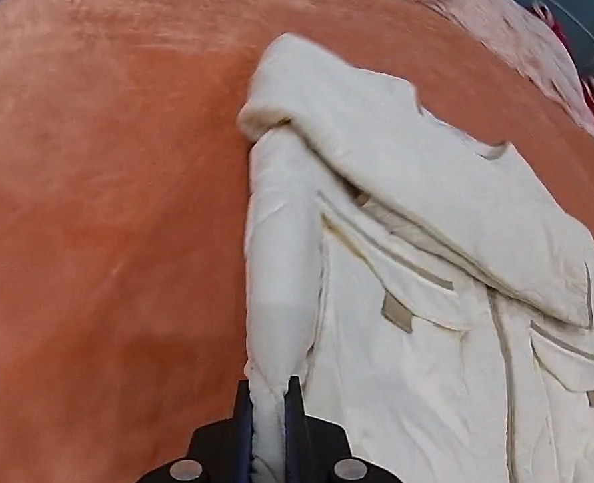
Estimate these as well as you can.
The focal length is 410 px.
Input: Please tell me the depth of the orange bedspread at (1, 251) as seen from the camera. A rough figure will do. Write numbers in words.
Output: eight inches
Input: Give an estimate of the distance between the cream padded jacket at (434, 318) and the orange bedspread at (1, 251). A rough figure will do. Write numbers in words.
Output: eleven inches
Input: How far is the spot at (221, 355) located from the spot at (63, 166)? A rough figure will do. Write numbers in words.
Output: seven inches
